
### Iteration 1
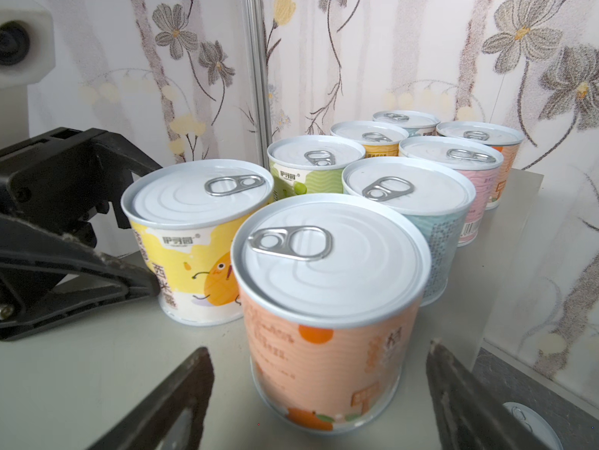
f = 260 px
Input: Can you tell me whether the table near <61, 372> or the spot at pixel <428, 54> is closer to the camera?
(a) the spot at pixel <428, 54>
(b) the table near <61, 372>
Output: b
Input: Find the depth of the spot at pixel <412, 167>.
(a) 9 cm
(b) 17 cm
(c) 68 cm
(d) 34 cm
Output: b
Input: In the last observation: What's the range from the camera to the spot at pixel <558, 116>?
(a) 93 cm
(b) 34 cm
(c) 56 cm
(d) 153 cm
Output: b

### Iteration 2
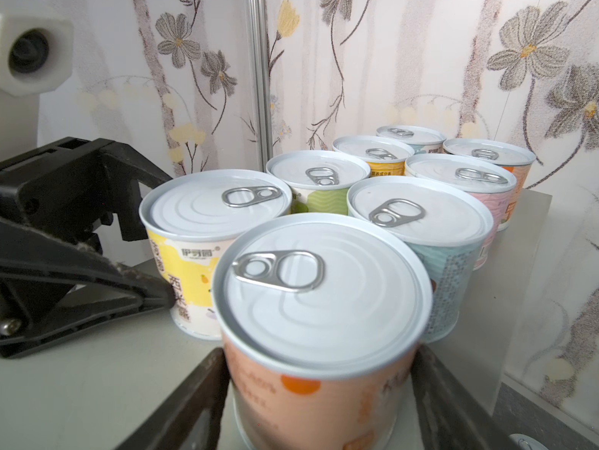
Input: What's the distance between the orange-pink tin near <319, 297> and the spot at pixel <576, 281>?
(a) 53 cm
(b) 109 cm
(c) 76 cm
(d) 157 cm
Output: a
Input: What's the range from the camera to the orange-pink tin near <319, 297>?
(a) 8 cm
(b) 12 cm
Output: a
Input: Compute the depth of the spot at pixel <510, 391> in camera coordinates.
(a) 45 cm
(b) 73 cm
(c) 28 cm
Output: a

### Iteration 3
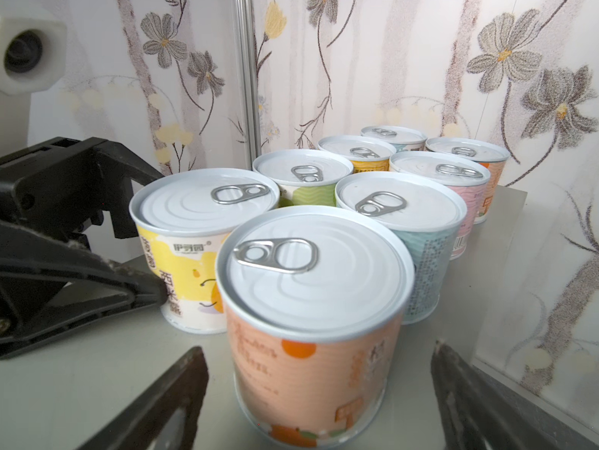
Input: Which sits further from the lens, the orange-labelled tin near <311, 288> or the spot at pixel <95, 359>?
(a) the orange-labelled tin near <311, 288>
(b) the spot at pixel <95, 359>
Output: b
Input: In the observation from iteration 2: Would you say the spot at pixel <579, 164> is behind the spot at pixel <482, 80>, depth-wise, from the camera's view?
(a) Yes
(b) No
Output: b
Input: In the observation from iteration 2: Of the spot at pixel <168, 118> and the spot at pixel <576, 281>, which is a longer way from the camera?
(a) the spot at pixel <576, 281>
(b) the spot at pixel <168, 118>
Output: b
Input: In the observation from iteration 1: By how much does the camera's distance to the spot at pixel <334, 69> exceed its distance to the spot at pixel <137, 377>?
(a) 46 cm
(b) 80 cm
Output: a
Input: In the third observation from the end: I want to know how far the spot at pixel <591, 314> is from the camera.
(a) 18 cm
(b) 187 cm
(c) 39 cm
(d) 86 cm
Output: c
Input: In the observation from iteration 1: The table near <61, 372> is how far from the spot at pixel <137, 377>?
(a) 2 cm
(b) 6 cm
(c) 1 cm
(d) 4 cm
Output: d
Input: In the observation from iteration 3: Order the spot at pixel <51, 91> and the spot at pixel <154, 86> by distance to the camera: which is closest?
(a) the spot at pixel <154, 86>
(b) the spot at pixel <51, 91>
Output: b
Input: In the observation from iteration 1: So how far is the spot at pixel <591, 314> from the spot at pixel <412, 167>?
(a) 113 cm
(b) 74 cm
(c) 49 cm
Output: c
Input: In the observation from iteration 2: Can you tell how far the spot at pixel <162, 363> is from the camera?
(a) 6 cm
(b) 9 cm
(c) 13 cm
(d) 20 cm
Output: c
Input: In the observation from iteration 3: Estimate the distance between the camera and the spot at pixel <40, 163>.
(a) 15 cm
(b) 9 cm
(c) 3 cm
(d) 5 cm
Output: a
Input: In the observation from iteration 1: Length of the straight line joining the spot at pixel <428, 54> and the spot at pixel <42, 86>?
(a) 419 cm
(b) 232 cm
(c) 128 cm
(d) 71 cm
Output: d
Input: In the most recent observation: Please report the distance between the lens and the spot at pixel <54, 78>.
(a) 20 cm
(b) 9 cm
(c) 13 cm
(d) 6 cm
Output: c
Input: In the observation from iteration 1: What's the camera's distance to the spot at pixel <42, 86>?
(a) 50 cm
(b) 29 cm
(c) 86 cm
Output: a
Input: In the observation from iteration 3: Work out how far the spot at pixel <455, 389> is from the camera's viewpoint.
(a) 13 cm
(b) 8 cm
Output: b
